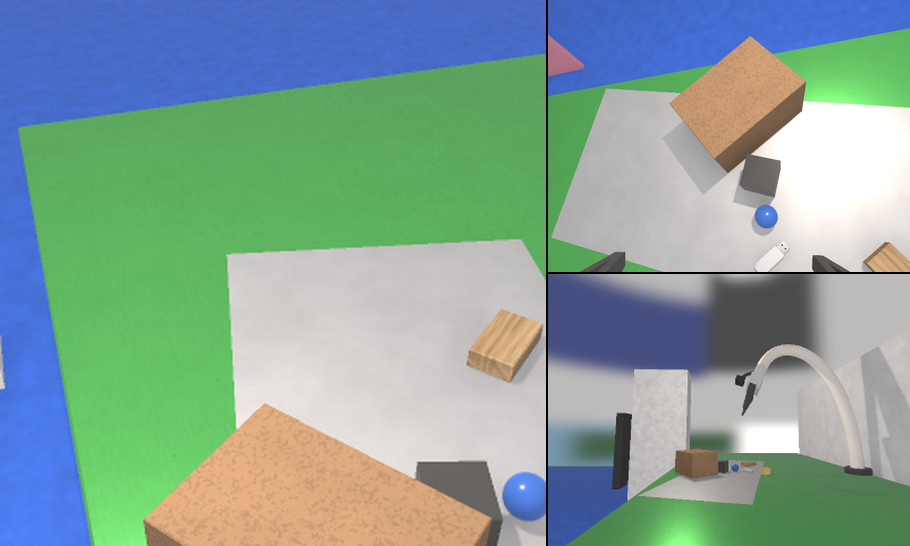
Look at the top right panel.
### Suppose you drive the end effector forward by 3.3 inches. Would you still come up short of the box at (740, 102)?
yes

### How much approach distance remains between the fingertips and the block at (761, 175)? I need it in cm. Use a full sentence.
In the gripper's forward direction, the gap from the tips to the block at (761, 175) measures 19.5 centimetres.

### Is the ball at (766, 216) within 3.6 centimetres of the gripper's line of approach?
no

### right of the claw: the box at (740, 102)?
yes

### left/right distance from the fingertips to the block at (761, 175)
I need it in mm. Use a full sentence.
The lateral offset of the block at (761, 175) from the gripper fingertips is 51 millimetres to the right.

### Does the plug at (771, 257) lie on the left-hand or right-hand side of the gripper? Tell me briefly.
The plug at (771, 257) is positioned to the gripper's right.

